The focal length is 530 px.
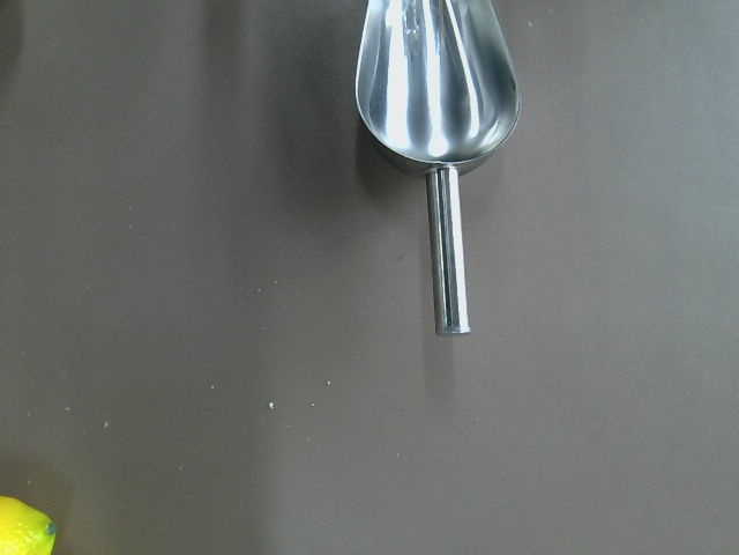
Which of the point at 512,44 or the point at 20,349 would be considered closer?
the point at 20,349

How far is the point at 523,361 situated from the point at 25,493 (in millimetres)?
311

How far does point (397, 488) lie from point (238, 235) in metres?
0.186

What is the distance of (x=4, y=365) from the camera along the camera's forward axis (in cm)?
31.7

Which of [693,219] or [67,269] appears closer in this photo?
[67,269]

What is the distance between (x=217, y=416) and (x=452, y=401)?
145 mm

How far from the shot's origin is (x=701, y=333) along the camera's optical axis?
14.01 inches

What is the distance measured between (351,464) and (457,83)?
244 mm

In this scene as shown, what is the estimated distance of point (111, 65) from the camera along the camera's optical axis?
1.117 ft

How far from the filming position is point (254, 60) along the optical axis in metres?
0.349

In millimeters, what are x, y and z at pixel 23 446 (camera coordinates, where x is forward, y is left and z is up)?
(314, 205, -101)

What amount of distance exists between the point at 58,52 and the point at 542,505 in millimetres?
420

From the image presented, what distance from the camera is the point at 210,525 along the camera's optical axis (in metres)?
0.317

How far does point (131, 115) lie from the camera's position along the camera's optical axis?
33.8cm

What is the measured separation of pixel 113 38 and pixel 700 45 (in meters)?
0.401

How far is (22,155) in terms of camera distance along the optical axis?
0.330m

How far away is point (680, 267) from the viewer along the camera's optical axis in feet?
1.179

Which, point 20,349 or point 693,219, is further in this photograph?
point 693,219

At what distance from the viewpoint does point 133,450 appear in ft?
1.044

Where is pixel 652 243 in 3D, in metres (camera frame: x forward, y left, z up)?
(0.359, -0.190, 0.022)

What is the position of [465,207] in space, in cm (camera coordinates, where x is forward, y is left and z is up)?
(35.1, -6.2, 4.5)
